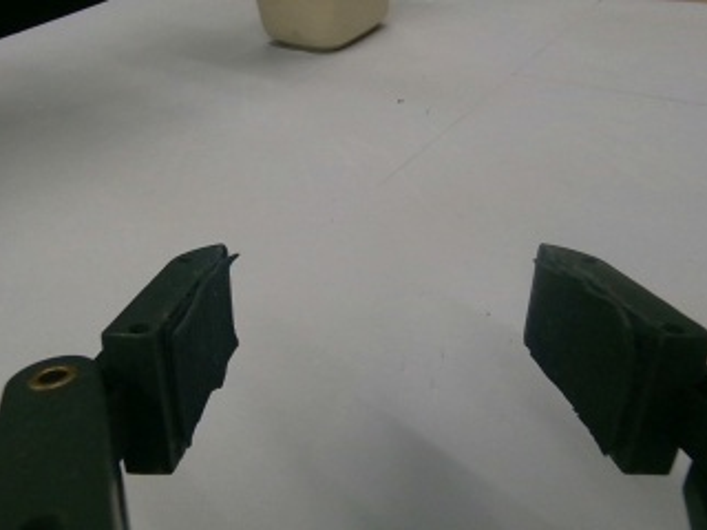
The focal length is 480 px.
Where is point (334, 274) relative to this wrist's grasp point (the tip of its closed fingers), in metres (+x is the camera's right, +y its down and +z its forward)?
(-0.013, -0.003, 0.068)

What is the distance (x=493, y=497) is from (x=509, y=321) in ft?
0.186

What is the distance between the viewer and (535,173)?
212 millimetres

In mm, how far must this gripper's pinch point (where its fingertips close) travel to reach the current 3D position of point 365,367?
46

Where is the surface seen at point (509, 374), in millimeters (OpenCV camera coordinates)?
(46, 32, 143)

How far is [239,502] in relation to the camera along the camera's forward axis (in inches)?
4.90

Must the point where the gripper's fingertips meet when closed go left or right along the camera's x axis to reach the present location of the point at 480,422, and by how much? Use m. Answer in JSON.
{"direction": "right", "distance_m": 0.029}

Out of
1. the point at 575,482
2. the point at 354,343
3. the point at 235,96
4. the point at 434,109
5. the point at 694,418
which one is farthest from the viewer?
the point at 235,96

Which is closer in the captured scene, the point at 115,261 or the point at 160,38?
the point at 115,261

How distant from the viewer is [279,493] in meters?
0.125

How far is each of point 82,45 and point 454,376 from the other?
464 mm

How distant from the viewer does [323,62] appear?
333 millimetres

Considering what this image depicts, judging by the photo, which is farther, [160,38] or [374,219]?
[160,38]

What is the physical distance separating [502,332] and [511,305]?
12 millimetres

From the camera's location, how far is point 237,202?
223 mm

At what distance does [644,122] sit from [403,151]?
115 millimetres

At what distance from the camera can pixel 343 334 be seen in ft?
0.527

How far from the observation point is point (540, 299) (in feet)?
0.317

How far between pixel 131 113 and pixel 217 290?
272mm

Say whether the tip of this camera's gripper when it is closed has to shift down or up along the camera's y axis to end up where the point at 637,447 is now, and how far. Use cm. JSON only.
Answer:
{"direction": "down", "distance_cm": 2.1}

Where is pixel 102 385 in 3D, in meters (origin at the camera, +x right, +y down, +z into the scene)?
(-0.034, 0.016, 0.064)

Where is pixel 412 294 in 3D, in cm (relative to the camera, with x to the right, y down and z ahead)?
(2.1, 1.1, 17.0)

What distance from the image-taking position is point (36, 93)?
1.170 feet

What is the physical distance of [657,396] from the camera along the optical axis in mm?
70

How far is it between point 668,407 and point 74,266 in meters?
0.213

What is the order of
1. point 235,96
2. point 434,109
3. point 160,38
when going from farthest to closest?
1. point 160,38
2. point 235,96
3. point 434,109

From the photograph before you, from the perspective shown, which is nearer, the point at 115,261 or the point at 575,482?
the point at 575,482
